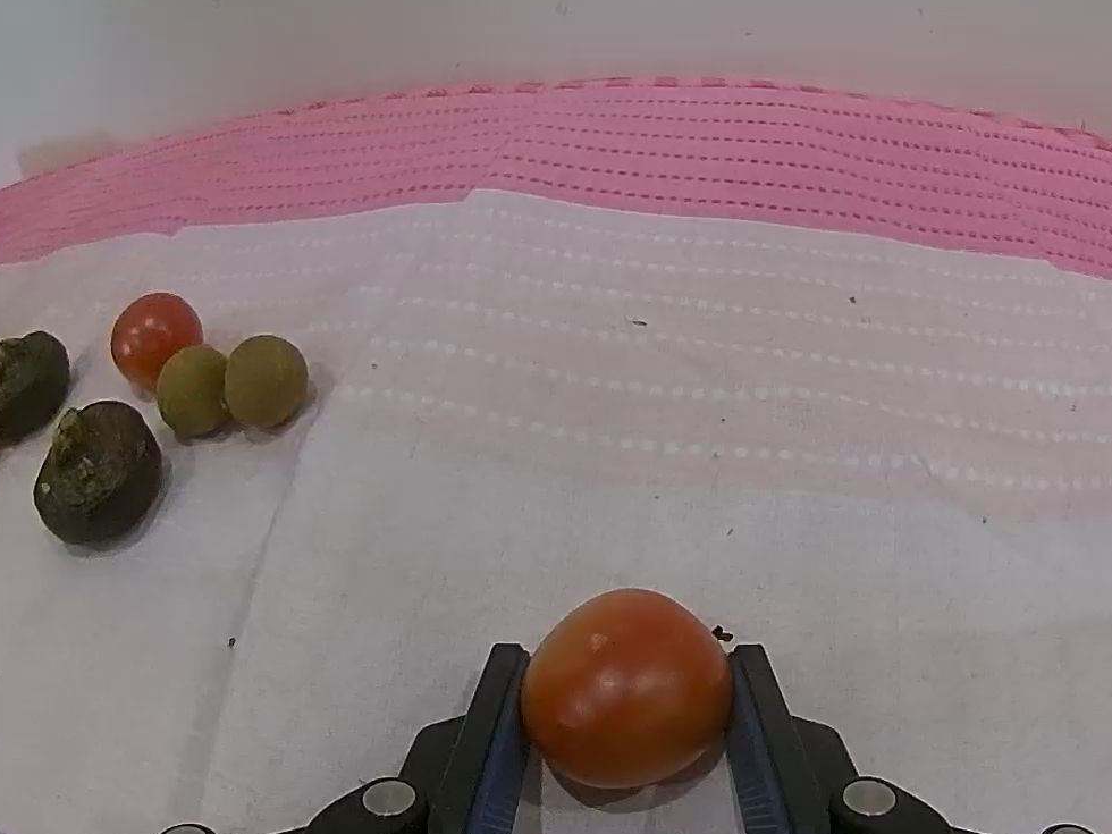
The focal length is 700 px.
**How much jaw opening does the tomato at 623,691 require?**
~3.3 cm

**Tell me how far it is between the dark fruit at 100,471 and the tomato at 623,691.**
~14.0 cm

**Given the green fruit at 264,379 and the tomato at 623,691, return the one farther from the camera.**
the green fruit

